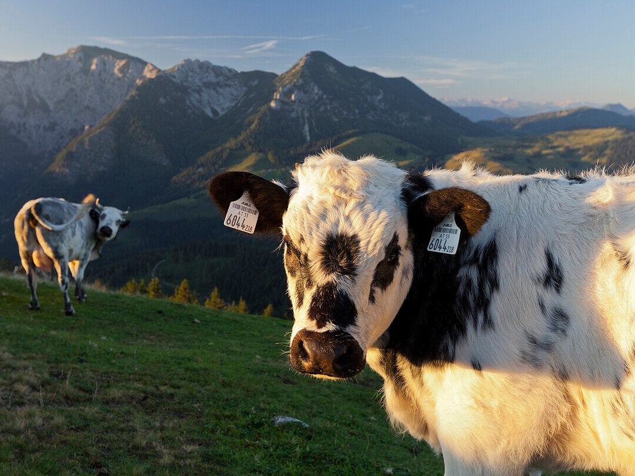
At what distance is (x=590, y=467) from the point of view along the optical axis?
3326mm

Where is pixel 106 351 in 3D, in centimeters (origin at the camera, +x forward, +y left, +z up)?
(981, 506, -273)

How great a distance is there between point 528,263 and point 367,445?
5.57 meters

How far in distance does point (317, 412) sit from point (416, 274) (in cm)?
632

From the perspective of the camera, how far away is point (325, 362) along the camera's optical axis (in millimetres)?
2898

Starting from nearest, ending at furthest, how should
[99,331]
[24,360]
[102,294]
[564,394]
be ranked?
1. [564,394]
2. [24,360]
3. [99,331]
4. [102,294]

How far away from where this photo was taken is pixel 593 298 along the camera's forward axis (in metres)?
2.99

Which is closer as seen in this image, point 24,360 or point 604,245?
point 604,245

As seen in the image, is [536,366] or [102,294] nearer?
[536,366]

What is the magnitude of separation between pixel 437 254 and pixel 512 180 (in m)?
1.08

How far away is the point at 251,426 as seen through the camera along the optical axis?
6801 mm

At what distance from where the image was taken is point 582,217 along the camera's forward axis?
325cm

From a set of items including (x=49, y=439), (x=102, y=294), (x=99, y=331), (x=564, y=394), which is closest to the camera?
(x=564, y=394)

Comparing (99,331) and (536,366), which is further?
(99,331)

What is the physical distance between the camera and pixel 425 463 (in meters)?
7.39

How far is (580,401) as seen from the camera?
2998mm

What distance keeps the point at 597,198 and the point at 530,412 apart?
1.79 m

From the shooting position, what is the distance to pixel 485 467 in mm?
3162

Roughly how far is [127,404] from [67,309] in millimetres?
9187

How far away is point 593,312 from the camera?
297 cm

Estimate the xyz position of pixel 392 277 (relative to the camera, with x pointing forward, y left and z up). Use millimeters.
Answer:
(3404, -627, -331)

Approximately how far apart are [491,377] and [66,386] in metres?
6.81

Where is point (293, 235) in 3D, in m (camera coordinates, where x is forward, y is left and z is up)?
(3.45, 0.21, 0.02)
